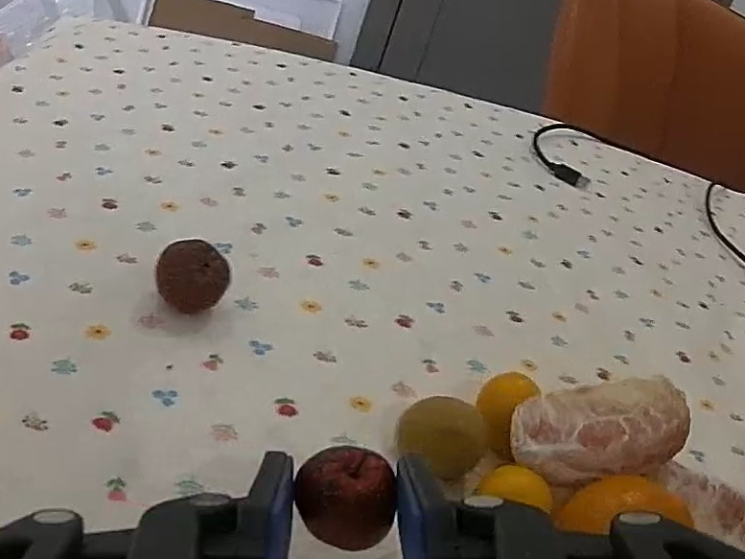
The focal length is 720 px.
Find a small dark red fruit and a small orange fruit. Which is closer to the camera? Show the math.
Small dark red fruit: at (343, 489), depth ~ 13.5 cm
Small orange fruit: at (598, 501), depth ~ 18.0 cm
Comparison: 13.5 < 18.0
Closer: small dark red fruit
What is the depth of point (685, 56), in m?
0.725
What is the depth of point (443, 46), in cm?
166.9
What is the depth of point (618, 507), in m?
0.177
